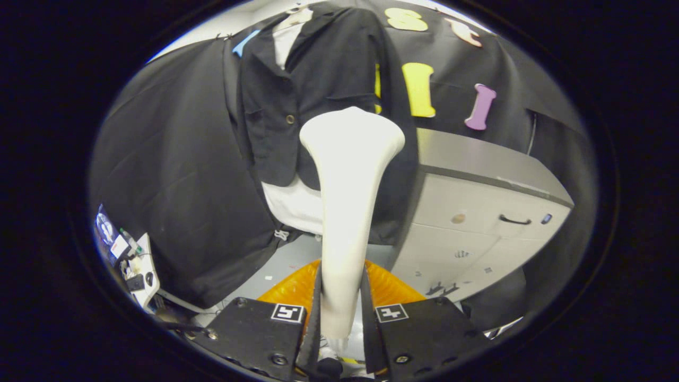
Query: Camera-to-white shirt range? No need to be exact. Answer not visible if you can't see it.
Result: 46 cm.
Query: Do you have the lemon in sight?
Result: No.
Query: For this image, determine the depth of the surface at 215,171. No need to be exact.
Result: 81 cm.
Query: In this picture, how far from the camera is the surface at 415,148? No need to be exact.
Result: 32 cm.
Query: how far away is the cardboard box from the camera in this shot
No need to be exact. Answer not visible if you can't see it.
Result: not visible
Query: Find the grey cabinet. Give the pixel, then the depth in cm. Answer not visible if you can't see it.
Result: 478,207, 27 cm
